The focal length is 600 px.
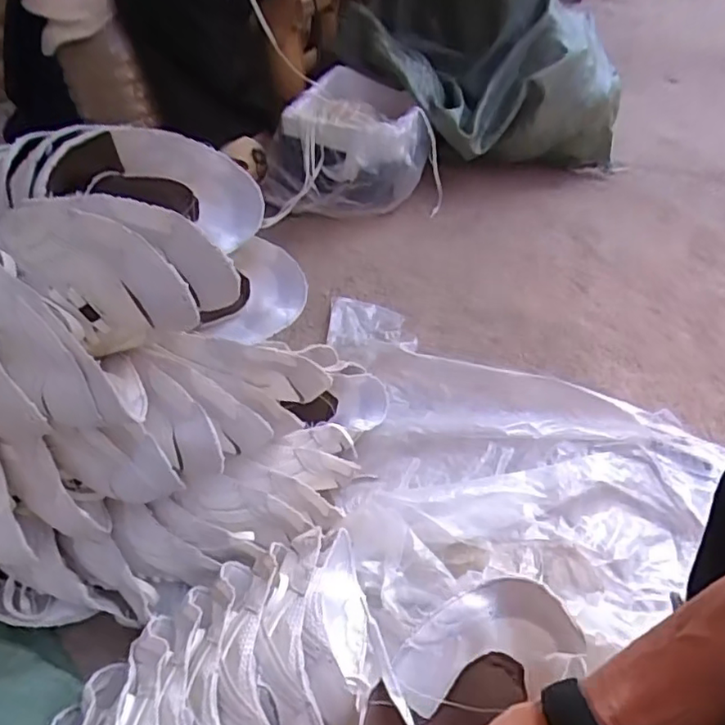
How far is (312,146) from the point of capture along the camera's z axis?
3.713 ft

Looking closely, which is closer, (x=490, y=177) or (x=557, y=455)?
(x=557, y=455)

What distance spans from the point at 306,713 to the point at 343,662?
13.7cm

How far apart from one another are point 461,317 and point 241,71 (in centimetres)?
68.2

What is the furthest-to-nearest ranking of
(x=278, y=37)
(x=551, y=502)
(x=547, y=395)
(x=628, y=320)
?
(x=278, y=37) → (x=628, y=320) → (x=547, y=395) → (x=551, y=502)

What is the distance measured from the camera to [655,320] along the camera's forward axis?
1006 millimetres

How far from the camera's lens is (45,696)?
526 millimetres

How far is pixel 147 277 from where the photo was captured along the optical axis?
1.365ft

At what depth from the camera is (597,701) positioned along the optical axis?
315 millimetres

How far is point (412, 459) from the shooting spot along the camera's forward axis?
0.766 meters

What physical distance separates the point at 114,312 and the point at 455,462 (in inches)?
18.59

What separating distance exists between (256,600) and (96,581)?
0.579 ft

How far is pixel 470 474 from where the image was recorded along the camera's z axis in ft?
2.461

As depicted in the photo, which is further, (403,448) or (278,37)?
(278,37)

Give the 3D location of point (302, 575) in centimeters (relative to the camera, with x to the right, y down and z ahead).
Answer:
(-5.2, 18.5, 51.8)

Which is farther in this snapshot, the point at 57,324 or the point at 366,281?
the point at 366,281

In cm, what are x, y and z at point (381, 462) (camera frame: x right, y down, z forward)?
(2.4, 12.8, 76.0)

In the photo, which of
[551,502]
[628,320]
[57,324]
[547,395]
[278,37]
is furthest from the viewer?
[278,37]

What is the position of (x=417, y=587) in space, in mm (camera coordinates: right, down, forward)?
(59, 238, 634)

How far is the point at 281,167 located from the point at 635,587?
929 mm

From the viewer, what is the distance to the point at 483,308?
100.5 centimetres

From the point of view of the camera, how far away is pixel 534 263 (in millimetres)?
1124

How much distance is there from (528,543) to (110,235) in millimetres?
523
